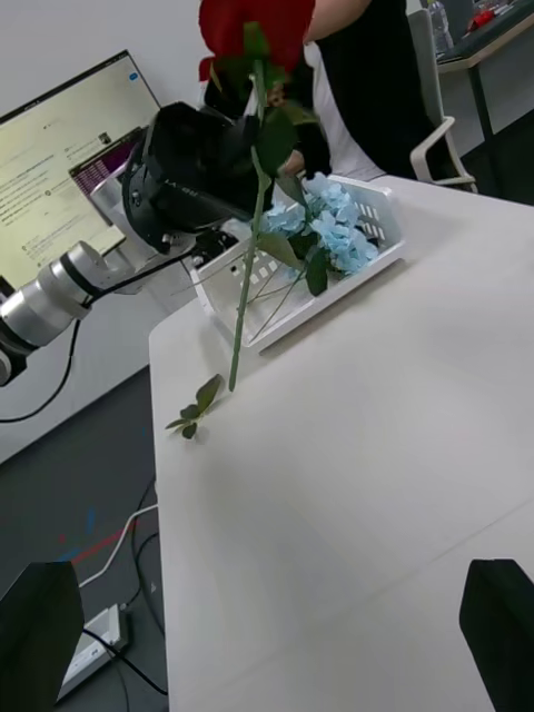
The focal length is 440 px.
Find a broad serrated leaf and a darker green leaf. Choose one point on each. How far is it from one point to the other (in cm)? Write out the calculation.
Broad serrated leaf: at (280, 248), depth ≈ 79.9 cm
Darker green leaf: at (316, 275), depth ≈ 71.0 cm
Offset across the image ≈ 8.5 cm
Depth offset = 79.9 − 71.0 = 8.9 cm
Total distance = √(offset across the image² + depth offset²) = √(8.5² + 8.9²) = 12.3 cm
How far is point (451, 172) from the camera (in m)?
1.445
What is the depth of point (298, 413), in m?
0.616
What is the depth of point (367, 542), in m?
0.428
